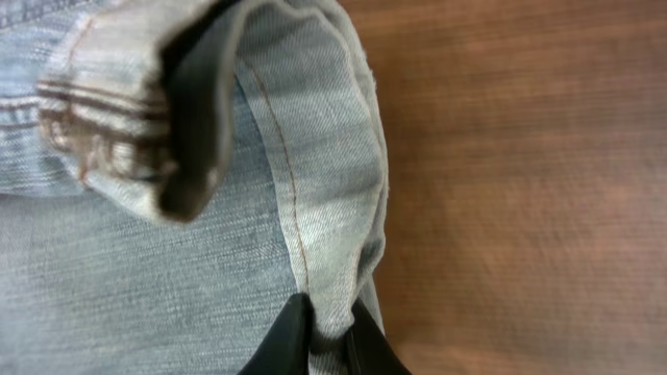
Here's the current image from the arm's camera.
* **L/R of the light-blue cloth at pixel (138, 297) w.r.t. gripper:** Left
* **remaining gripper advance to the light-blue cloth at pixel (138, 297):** 20 mm
